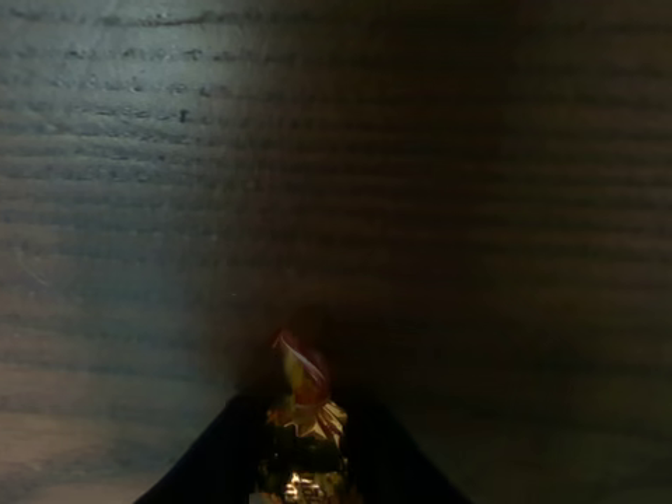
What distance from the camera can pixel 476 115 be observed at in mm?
79

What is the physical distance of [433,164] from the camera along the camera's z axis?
8.1 centimetres

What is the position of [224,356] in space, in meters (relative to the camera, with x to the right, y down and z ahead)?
(-0.023, 0.021, 0.092)

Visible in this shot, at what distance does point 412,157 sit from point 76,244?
63mm

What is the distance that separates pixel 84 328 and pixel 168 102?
48 mm

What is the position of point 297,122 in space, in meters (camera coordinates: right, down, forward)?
(-0.007, -0.022, 0.078)

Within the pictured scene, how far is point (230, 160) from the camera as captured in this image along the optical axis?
0.079 meters

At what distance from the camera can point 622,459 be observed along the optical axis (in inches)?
4.10

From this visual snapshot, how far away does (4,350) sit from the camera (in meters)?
0.089

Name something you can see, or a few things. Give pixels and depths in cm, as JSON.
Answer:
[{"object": "gold-wrapped candy", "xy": [303, 412], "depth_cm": 8.4}]

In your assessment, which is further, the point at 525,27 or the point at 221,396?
the point at 221,396

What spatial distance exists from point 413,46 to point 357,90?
11 millimetres

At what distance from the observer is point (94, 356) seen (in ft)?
0.297

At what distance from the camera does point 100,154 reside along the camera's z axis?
0.078 m

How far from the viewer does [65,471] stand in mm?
100

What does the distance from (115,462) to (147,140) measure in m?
0.072
